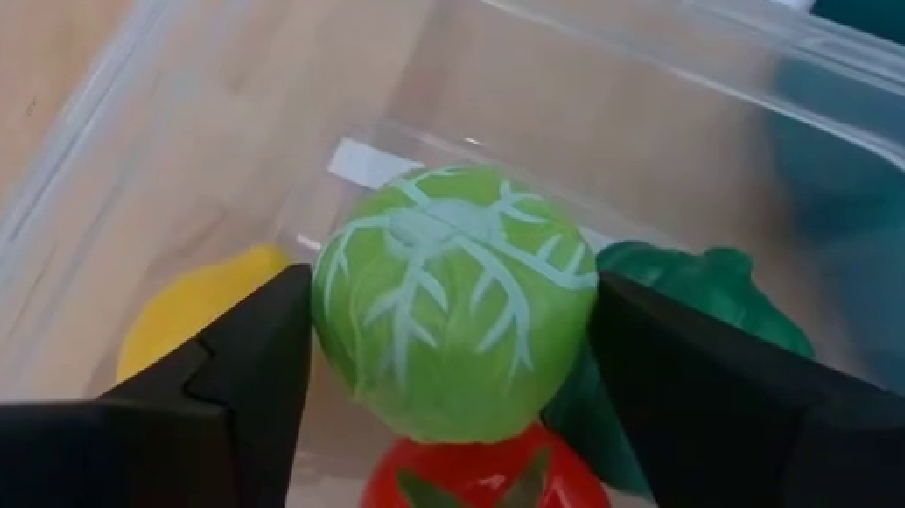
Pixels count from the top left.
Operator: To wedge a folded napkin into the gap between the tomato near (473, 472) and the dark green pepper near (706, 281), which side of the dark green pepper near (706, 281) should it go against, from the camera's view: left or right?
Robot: left
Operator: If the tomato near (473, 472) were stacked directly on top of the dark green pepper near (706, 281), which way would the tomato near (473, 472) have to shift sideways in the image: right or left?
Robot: right
